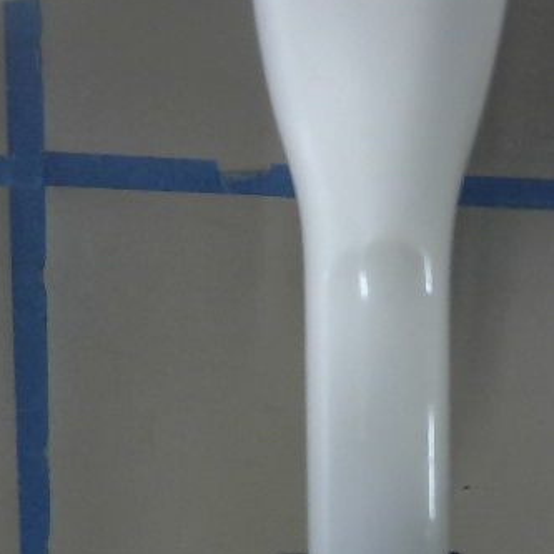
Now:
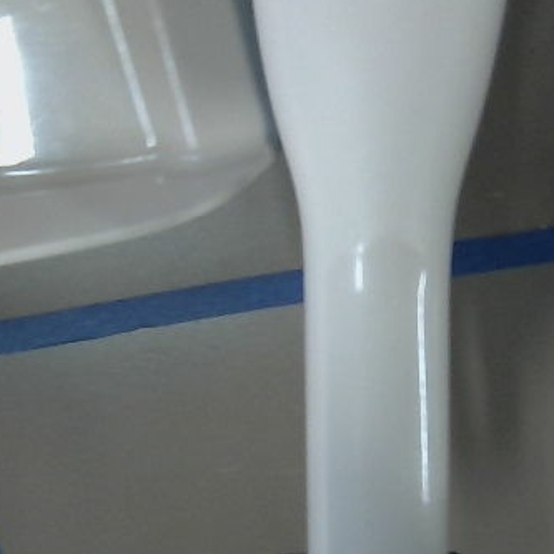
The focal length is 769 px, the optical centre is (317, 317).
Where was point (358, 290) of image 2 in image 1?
moved
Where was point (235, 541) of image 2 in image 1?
out of view
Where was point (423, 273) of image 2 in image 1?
moved
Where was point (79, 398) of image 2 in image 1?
out of view
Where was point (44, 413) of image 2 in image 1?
out of view
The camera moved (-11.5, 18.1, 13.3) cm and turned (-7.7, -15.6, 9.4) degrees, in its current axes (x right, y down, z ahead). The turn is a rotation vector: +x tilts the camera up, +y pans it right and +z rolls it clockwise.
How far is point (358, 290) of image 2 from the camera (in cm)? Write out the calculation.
Match in image 1: it moved, so can't triangulate
Estimated depth ≈ 12.1 cm
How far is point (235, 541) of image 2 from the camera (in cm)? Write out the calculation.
Match in image 1: out of view, so can't triangulate
Estimated depth ≈ 24.8 cm
